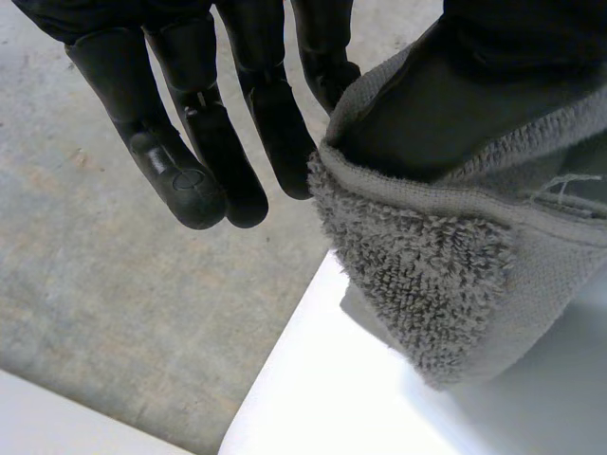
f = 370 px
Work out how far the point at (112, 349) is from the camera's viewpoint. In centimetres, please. I'd estimate 57.0 cm.
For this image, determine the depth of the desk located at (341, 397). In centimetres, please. Roughly 35.3 cm from the viewpoint.
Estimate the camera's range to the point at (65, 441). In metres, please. The depth is 0.472 m.
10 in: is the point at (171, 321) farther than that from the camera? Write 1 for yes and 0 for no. 1
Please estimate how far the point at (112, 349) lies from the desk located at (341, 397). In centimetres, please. About 39.8 cm, straight-line.
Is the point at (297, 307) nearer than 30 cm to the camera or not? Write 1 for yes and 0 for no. 0
